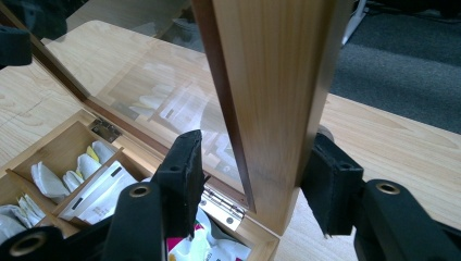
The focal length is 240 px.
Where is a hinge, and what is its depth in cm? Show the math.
Location: (217, 206)
Opposite edges: (214, 216), (227, 197)
Span in pixels = √((227 - 214)² + (216 - 197)²) = 23 px
Real span ≈ 1.6 cm
Depth = focal length · real span / span in pixels = 240 · 1.6 / 23 = 16.7 cm
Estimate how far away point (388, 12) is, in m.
1.65
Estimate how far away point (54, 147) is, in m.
0.23
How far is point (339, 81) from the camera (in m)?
1.29
